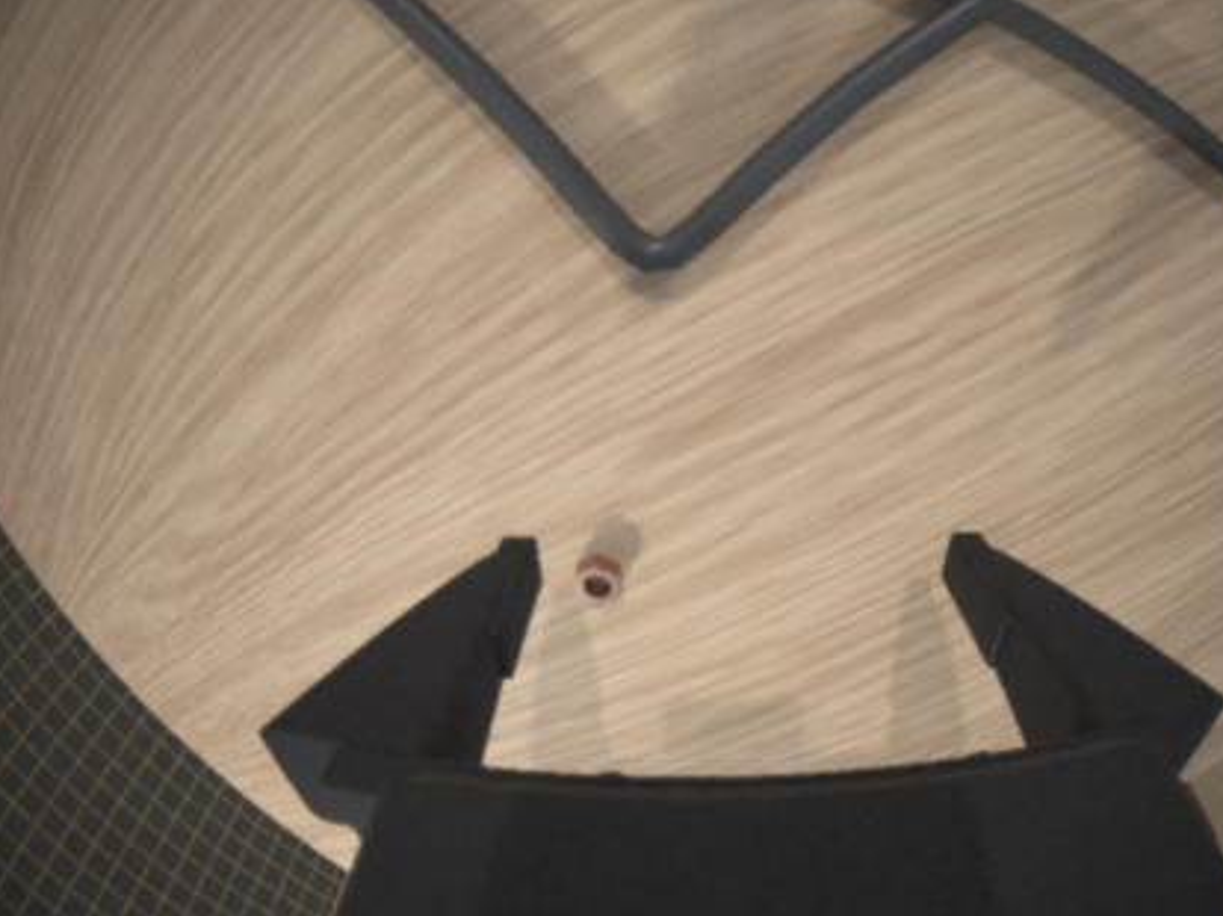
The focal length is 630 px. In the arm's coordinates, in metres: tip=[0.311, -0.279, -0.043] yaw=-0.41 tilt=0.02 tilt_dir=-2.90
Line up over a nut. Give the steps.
Nut: pixel (598, 589)
Where the gripper would land: (741, 501)
Error right in the image ≈ -0.031 m
Error up in the image ≈ -0.022 m
Image right, in the arm's axes = (cos(yaw), sin(yaw)) = (cos(-0.41), sin(-0.41)) = (0.917, -0.399)
Image up, in the arm's axes = (-sin(yaw), cos(yaw)) = (0.399, 0.917)
Move = error right · image right + error up · image up = -0.031 · (0.917, -0.399) + (-0.022) · (0.399, 0.917) = (-0.037, -0.008) m
New position = tip + move = (0.311, -0.279) + (-0.037, -0.008) = (0.274, -0.287) m
Length of the move = √((-0.037)² + (-0.008)²) = 0.038 m
Lined up before the move (within 0.02 m)? 0.038 ≥ 0.02, so no
